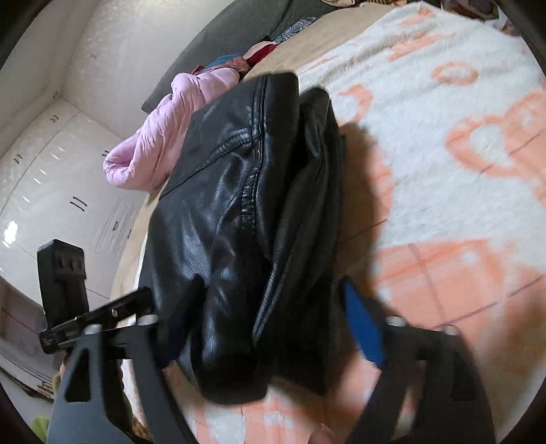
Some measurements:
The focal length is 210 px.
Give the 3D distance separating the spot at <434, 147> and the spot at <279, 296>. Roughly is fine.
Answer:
About 155 mm.
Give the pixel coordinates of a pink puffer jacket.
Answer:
<163, 137>
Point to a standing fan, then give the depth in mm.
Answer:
I can't find the standing fan in this picture.
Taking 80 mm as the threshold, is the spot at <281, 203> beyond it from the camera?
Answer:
Yes.
